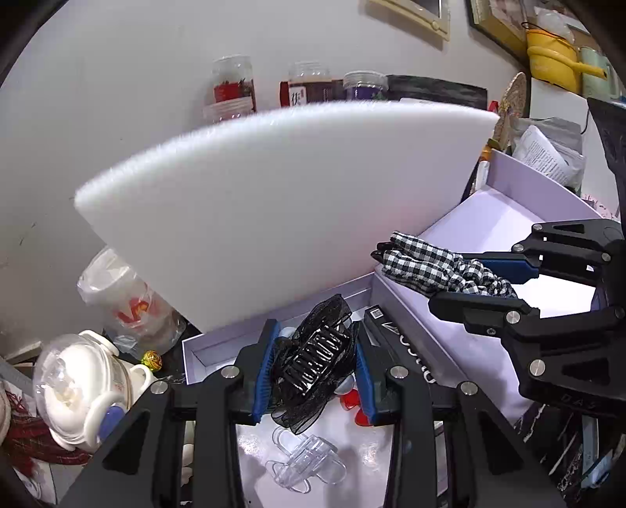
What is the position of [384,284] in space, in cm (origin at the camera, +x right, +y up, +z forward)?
(7.7, -2.1, 24.8)

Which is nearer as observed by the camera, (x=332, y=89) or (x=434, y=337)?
(x=434, y=337)

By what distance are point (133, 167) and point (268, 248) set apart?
9.7 cm

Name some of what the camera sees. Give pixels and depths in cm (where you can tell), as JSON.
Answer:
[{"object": "clear plastic hair clip", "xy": [305, 465]}, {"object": "shallow pale purple cardboard box", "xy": [204, 352], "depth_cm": 22.4}, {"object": "thick white foam board", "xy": [274, 203], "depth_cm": 12.1}]

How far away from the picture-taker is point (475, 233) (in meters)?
0.231

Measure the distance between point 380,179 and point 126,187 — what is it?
0.144 metres

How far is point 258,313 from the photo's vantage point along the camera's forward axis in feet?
0.753

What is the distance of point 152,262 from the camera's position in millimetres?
108

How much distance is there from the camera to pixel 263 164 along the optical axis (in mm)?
97

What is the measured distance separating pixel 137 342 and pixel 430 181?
35.7 centimetres

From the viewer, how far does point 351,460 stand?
160 millimetres

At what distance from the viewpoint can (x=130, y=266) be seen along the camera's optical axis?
0.101 meters

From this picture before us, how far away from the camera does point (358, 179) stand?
0.452ft

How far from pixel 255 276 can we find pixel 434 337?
0.539 feet

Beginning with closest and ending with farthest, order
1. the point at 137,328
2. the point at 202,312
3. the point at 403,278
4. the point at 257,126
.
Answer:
the point at 257,126
the point at 403,278
the point at 202,312
the point at 137,328

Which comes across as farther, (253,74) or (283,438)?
(253,74)

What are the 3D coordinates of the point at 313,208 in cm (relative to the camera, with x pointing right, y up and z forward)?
(0.1, 3.3, 14.1)

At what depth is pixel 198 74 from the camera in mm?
243
